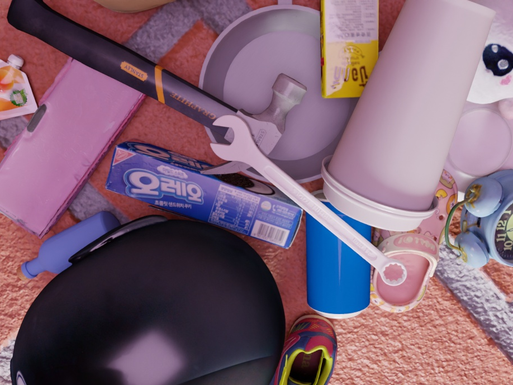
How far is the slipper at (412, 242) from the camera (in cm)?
62.4
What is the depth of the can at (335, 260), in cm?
62.5
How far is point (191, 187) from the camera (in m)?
0.584
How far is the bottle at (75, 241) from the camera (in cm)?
62.5
